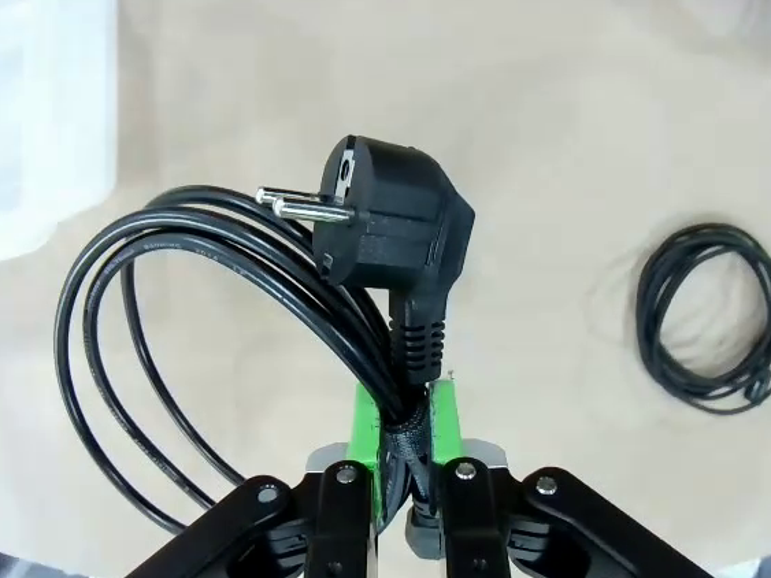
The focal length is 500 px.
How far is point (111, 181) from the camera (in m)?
0.287
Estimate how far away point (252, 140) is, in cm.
28.4
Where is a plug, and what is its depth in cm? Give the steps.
Location: (390, 221)
Edge pixels: (346, 285), (457, 196)
Apparent size = √((457 − 346)² + (285 − 196)²) = 142 px
Real size ≈ 3.8 cm
Distance = focal length × real size / apparent size = 500 × 3.8 / 142 = 13.4 cm
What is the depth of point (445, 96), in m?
0.278
